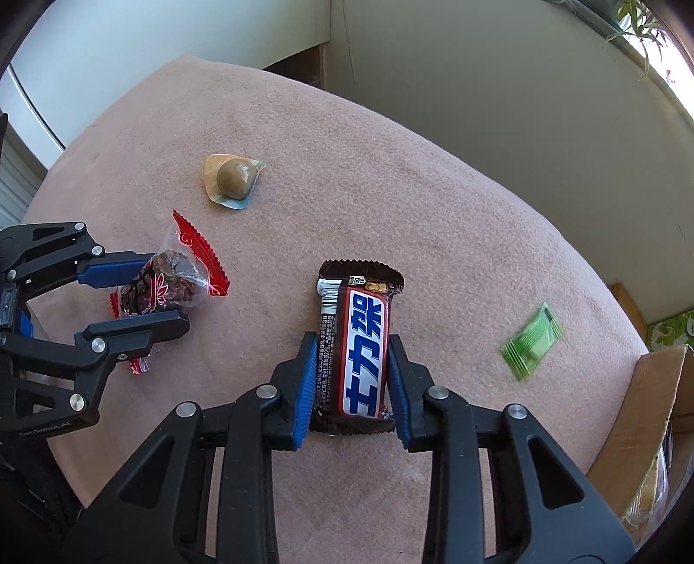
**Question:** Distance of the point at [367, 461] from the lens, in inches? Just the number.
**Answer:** 4.1

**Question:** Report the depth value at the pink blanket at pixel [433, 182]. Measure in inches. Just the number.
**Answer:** 6.2

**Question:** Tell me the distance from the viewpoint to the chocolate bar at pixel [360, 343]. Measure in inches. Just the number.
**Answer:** 4.1

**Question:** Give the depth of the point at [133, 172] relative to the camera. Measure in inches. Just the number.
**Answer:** 6.3

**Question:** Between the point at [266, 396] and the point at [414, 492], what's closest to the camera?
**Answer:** point at [266, 396]

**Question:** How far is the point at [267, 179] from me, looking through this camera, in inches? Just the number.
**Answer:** 6.1

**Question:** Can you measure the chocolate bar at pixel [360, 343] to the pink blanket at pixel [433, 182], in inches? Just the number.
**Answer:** 4.4

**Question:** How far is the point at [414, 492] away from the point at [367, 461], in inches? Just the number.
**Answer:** 1.3

